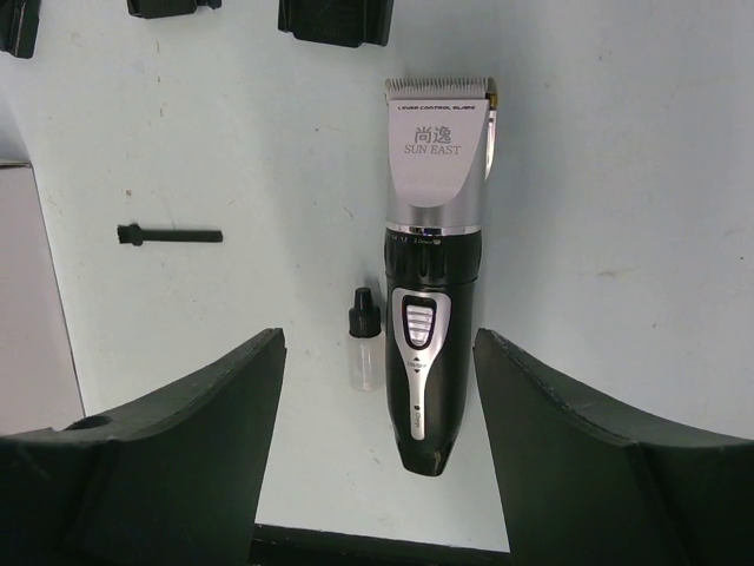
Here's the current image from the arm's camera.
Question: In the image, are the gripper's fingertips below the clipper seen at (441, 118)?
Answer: yep

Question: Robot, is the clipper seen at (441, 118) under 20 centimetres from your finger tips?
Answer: yep

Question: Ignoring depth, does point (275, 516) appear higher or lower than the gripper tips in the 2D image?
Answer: lower

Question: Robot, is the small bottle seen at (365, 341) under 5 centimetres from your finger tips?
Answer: nope

